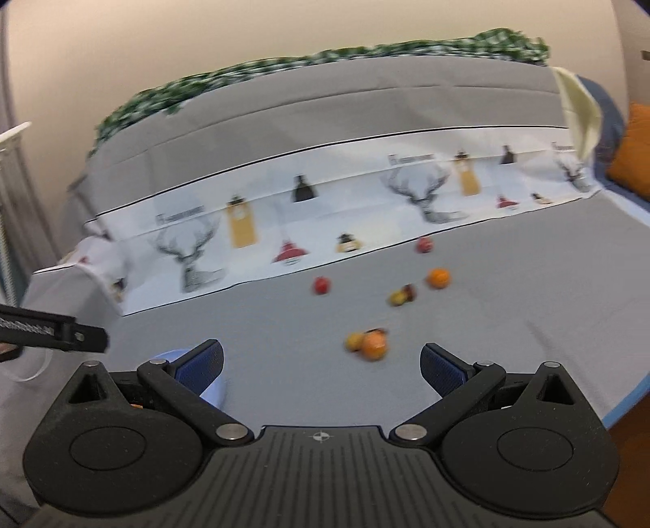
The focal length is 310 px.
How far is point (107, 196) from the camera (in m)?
0.640
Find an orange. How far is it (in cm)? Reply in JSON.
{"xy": [373, 347], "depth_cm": 40.2}
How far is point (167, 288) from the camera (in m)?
0.671
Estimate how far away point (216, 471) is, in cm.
4.4
